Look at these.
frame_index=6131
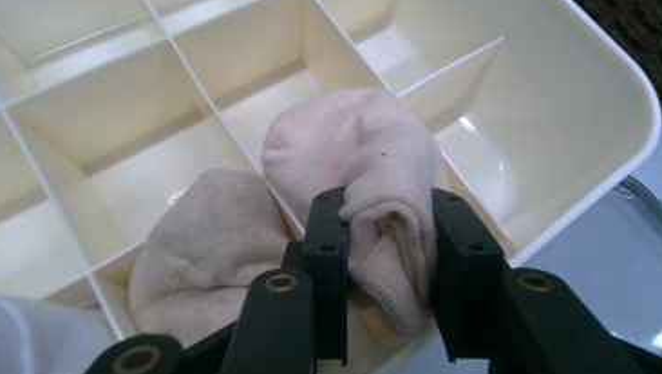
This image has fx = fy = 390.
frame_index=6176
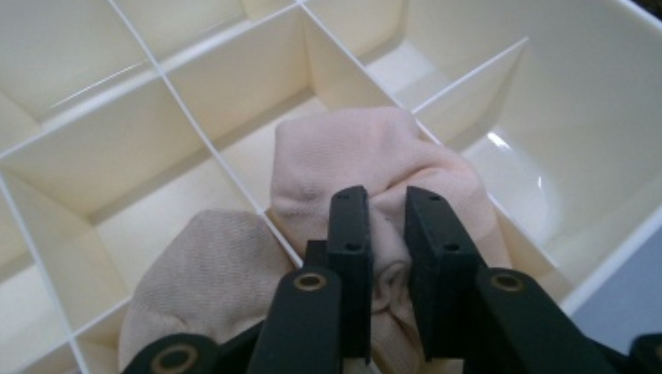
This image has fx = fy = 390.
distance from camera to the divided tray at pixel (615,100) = 0.124 metres.
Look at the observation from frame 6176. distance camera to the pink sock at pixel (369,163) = 0.096 metres.
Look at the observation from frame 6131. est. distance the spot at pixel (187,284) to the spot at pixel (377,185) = 0.065 metres.
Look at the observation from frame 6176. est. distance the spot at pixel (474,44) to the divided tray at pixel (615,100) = 0.060 metres.
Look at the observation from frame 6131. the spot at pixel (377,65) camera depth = 0.204 metres.
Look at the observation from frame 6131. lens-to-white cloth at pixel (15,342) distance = 0.091 metres.
